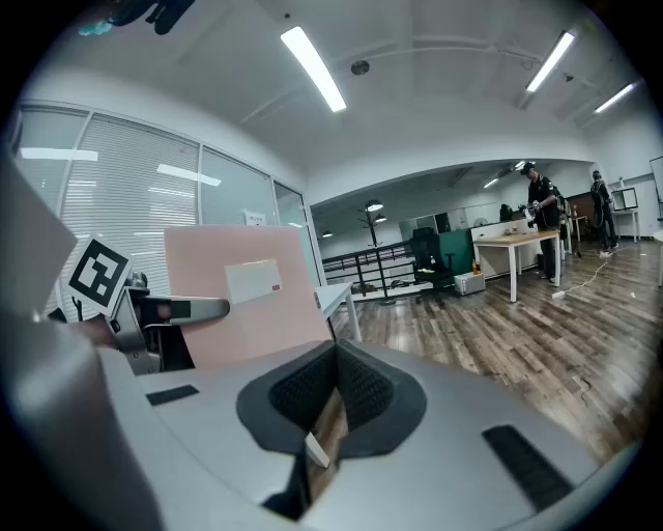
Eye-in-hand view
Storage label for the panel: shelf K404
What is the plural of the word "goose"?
Geese
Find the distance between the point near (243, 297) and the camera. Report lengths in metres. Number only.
0.20
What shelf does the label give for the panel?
Shelf K404
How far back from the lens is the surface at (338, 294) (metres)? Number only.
1.01
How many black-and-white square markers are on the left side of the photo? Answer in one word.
One
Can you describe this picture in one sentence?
A wide-angle view from a gripper shows a bright office with a wood-look floor, a pinkish panel up close, glass partitions with blinds on the left, and people standing near a table on the right.
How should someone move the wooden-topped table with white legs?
Clear it, then lift from both ends.
